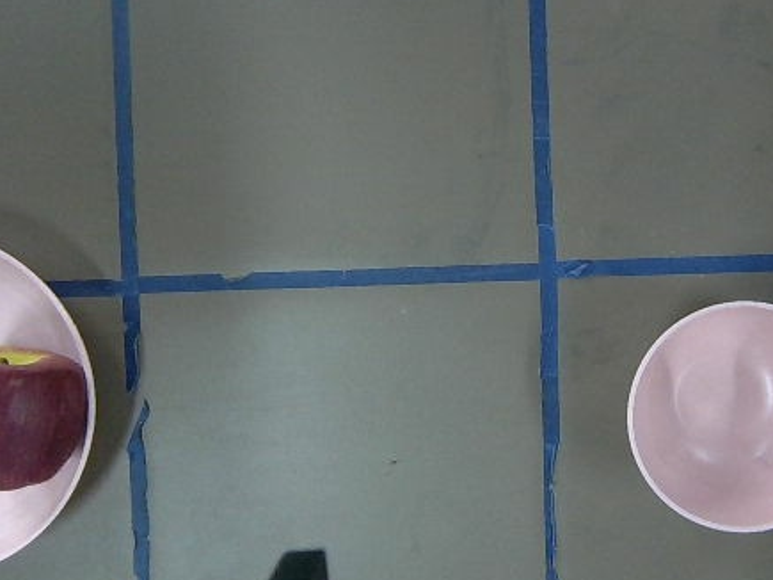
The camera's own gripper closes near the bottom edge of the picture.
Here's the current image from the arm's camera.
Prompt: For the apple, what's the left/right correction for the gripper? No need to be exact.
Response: Maybe 26 cm to the left.

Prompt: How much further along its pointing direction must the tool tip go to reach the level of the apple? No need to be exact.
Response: 24 cm from the fingertips.

